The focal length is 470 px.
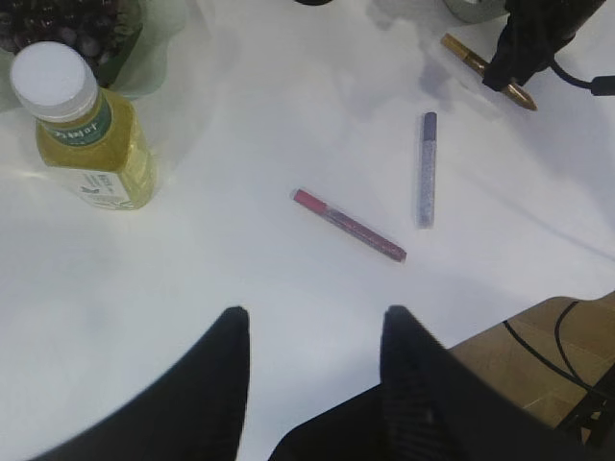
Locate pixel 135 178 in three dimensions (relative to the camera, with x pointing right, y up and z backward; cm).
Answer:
(-13.4, 2.8, -36.9)

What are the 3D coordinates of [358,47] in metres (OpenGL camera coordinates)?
(0.057, 0.188, -0.535)

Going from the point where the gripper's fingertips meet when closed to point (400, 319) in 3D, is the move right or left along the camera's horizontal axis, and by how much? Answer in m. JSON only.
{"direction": "right", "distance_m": 0.019}

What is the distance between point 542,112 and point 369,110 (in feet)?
0.701

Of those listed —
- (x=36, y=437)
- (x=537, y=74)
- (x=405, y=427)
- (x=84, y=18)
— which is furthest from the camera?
(x=537, y=74)

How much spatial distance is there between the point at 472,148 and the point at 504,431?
0.504m

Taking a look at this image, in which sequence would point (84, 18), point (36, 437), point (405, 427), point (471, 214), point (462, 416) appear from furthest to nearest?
point (471, 214) → point (84, 18) → point (36, 437) → point (405, 427) → point (462, 416)

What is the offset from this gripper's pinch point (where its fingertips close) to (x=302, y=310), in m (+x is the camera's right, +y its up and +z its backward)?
(-0.008, -0.062, -0.339)

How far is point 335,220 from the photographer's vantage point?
1.569ft

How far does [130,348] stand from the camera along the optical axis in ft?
1.389

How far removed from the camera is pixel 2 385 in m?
0.399

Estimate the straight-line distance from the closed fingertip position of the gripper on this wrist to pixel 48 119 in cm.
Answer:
22.4

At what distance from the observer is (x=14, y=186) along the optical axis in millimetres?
434

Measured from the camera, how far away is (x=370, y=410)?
0.454m

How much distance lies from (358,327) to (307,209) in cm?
12.8

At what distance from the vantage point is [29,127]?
0.447m

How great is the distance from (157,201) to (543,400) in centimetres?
132.8

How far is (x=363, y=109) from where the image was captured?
519mm

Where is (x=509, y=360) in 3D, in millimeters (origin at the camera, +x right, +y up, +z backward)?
(575, -419, -1362)

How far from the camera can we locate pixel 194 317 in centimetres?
43.9

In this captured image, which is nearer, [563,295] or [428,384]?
[428,384]

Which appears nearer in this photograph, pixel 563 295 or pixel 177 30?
pixel 177 30

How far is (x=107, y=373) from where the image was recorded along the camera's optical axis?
41.6 cm

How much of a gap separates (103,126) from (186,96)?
193mm

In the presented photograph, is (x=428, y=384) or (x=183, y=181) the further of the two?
(x=183, y=181)

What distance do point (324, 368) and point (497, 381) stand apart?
1.080 metres

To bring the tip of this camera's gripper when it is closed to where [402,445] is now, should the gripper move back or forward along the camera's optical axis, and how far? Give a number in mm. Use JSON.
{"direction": "back", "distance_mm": 20}
